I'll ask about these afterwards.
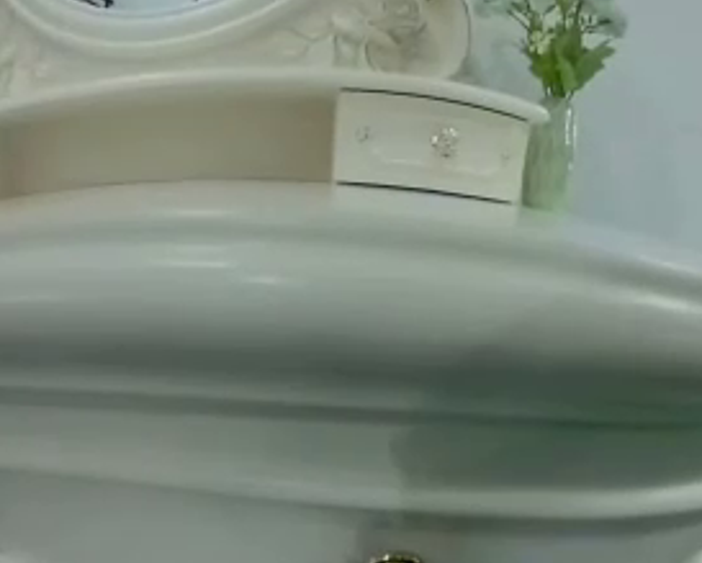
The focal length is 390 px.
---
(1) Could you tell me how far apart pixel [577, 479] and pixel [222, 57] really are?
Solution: 48.7 centimeters
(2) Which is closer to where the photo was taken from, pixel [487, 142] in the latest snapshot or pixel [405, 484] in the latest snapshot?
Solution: pixel [405, 484] in the latest snapshot
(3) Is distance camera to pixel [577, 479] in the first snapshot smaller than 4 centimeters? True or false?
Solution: false
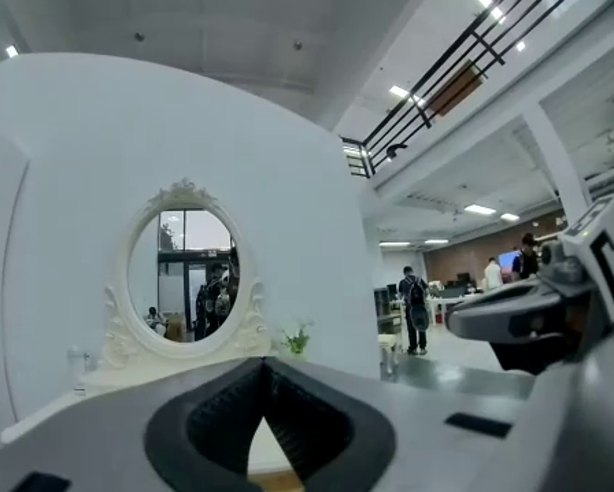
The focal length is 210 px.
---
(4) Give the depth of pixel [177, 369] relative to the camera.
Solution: 59.0 centimeters
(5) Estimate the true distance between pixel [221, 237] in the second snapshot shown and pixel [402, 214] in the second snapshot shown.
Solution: 433.2 centimeters
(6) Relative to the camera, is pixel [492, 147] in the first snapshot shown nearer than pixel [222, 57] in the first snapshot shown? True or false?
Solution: true
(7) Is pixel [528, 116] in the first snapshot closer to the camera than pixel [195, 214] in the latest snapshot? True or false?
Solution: true
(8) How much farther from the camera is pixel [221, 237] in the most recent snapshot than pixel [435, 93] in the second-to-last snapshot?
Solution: 50.1 centimeters
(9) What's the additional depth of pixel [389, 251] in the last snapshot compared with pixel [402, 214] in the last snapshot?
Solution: 123.6 centimeters
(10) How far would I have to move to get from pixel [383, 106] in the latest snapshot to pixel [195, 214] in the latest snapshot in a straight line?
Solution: 551.2 centimeters
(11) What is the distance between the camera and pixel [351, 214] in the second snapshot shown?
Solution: 116.0 centimeters
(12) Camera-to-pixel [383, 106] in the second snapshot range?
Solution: 455.3 centimeters
